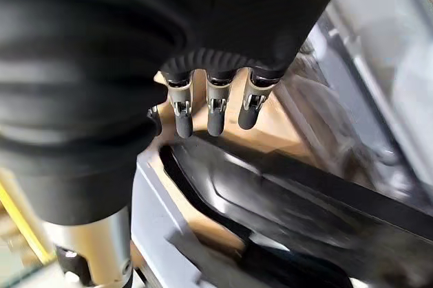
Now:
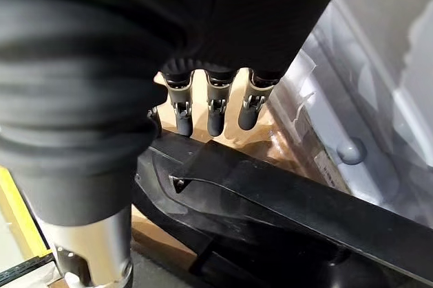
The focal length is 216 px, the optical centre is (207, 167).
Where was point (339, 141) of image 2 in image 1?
[378, 142]
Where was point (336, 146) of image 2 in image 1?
[375, 147]
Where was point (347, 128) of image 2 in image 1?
[387, 131]
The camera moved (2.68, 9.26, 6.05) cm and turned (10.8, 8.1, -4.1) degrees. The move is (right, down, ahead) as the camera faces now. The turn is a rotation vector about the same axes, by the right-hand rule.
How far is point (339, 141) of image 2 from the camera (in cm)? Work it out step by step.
Match in image 1: (378, 142)
Lens distortion: small
Corrected for the turn = (378, 142) rotated by (-10.8, -8.1, 4.1) degrees = (333, 193)
Shift in y = 193 − 141 = 52 px
Pixels from centre = 193 − 167 = 26 px
Depth = (focal length × move down − pixels from centre × move ahead) / shift = (216 × 9.26 − 26 × 6.05) / 52 = (2000.16 − 157.3) / 52 = 1842.86 / 52 = 35.4 cm
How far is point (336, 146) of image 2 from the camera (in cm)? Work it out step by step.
Match in image 1: (375, 147)
Lens distortion: small
Corrected for the turn = (375, 147) rotated by (-10.8, -8.1, 4.1) degrees = (331, 198)
Shift in y = 198 − 146 = 52 px
Pixels from centre = 198 − 167 = 31 px
Depth = (focal length × move down − pixels from centre × move ahead) / shift = (216 × 9.26 − 31 × 6.05) / 52 = (2000.16 − 187.55) / 52 = 1812.61 / 52 = 34.9 cm
